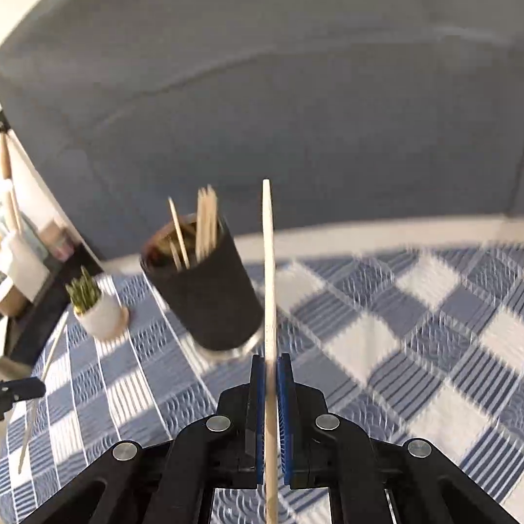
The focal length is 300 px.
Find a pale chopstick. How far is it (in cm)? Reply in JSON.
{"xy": [179, 230], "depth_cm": 35.2}
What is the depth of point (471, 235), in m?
0.43
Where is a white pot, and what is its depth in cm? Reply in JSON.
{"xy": [103, 320], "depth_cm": 45.4}
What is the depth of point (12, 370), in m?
0.47
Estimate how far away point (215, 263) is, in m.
0.30
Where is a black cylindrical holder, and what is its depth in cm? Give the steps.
Position in the image: (211, 296)
Opposite edges: (167, 303), (243, 266)
Apparent span = √((243 − 167)² + (303 − 266)²) = 85 px
Physical span ≈ 9.6 cm
Distance = focal length × physical span / apparent span = 300 × 9.6 / 85 = 33.9 cm
